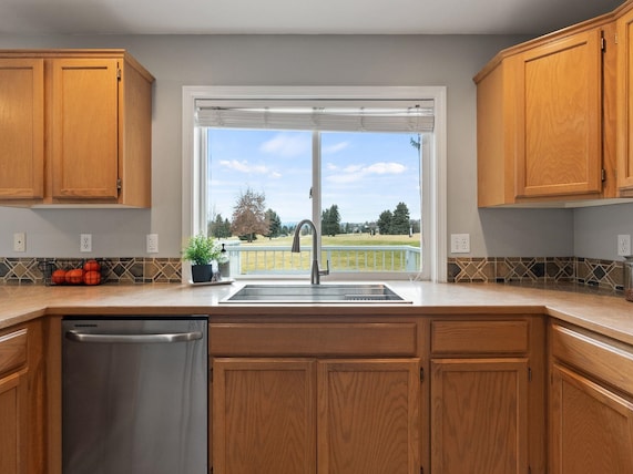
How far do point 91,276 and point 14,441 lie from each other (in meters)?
0.94

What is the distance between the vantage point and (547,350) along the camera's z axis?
5.70ft

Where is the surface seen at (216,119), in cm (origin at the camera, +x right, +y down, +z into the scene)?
(-60, -71, 250)

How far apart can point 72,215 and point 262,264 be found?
3.82 ft

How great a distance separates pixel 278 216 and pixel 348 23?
118 centimetres

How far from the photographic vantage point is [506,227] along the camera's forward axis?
2488 mm

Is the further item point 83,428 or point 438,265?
point 438,265

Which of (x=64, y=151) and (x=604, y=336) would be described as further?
(x=64, y=151)

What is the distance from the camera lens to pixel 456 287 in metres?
2.31

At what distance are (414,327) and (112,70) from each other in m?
1.94

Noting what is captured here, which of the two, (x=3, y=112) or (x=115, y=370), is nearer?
(x=115, y=370)

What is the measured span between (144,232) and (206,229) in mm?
361

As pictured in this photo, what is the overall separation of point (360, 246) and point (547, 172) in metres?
1.10

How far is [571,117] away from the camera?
1.90 meters

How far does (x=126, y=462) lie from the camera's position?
5.78 feet

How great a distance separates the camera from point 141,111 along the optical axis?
92.6 inches

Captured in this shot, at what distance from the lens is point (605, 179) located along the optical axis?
1827mm

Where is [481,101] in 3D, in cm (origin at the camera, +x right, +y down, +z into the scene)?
(96, -79, 240)

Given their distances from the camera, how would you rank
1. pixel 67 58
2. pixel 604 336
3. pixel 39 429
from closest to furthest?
pixel 604 336 < pixel 39 429 < pixel 67 58

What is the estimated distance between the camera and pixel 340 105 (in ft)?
8.20

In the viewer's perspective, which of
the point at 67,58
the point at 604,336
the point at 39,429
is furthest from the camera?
the point at 67,58

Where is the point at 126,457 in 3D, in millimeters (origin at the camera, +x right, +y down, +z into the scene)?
(-804, 938, 1760)

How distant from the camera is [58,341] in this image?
69.7 inches
